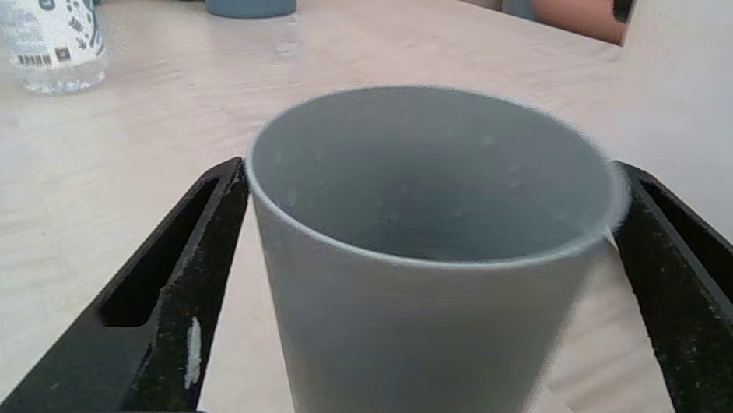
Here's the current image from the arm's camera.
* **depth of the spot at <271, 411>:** 0.171 m.
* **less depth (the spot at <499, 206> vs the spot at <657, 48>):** The spot at <499, 206>.
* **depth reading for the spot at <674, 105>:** 0.194 m.
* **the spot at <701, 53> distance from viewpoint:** 0.180 m.
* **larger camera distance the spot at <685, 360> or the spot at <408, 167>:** The spot at <408, 167>.
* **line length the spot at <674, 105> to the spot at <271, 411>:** 0.188 m.
